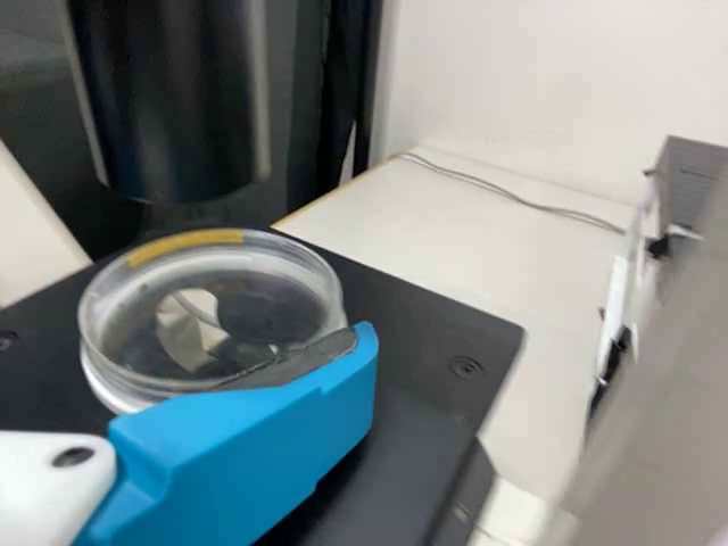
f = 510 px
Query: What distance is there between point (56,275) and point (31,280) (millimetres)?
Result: 10 millimetres
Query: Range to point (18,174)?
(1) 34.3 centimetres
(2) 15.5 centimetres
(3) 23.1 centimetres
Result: 3
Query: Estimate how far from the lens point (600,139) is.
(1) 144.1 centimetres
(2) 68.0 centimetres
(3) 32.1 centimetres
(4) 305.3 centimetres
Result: 2
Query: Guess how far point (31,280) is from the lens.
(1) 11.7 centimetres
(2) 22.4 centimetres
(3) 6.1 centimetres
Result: 2
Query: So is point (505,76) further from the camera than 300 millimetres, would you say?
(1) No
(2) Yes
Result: 2
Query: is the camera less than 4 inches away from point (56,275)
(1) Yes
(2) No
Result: 2
